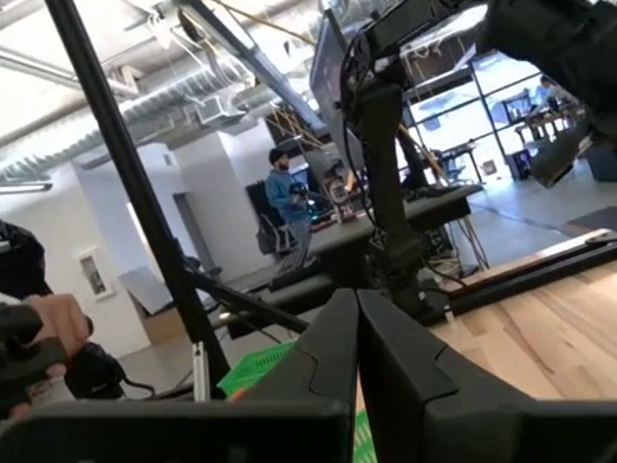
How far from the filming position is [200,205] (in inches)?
211.36

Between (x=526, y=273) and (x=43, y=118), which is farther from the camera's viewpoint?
(x=43, y=118)

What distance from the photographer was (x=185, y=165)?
211.18 inches

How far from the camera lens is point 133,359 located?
4810 millimetres

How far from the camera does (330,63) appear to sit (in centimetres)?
114.6

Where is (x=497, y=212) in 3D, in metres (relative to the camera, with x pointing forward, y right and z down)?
(4.384, 1.861, -0.184)

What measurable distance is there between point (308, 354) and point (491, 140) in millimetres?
5172

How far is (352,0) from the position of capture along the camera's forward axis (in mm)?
3851

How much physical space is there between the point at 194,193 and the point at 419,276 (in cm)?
479.0

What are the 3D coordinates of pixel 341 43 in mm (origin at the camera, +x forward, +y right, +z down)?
(1021, 77, -430)

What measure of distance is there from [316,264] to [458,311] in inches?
18.26

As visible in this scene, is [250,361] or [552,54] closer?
[552,54]

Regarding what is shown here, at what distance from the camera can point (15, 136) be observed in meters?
4.288

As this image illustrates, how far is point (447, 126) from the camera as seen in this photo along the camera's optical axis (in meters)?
4.769

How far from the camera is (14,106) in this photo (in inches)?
153.97

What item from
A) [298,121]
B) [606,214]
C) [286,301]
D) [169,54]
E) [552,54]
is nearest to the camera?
[552,54]

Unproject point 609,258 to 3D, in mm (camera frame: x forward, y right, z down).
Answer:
(711, 486, 44)

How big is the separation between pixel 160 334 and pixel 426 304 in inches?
179.88

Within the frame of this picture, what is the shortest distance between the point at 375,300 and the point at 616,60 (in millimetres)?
321

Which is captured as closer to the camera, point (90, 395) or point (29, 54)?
point (90, 395)

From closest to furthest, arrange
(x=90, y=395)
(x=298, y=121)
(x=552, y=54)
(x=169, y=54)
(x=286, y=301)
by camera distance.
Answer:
(x=552, y=54) < (x=90, y=395) < (x=286, y=301) < (x=169, y=54) < (x=298, y=121)

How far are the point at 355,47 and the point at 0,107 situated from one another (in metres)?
4.322

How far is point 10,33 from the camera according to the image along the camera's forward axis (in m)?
3.085
